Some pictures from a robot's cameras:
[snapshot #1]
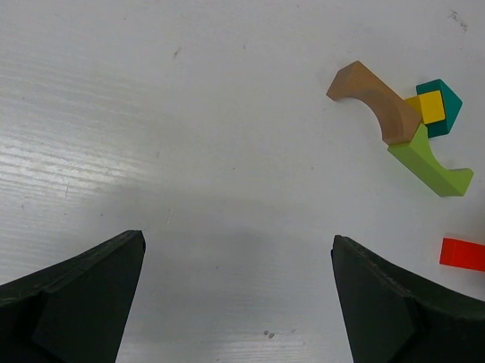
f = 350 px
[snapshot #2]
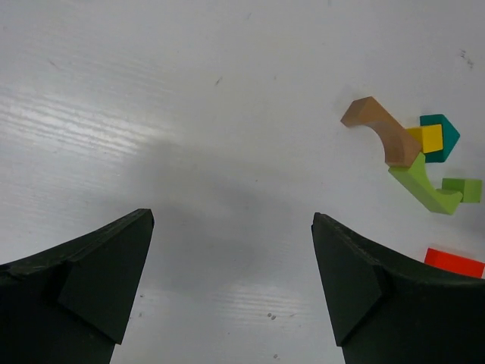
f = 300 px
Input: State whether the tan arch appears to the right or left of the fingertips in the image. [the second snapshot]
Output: right
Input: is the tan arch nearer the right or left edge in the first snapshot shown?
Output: right
